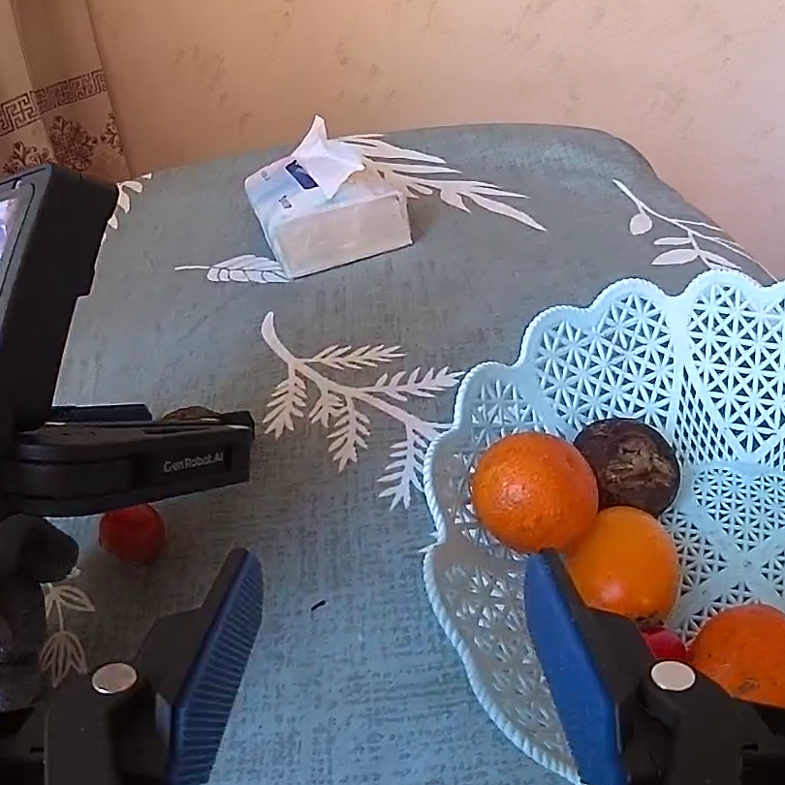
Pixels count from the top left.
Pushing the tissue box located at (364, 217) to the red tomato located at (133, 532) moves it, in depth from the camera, closer
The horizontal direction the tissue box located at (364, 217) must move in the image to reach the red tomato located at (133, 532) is left.
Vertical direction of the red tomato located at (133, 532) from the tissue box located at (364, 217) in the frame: down
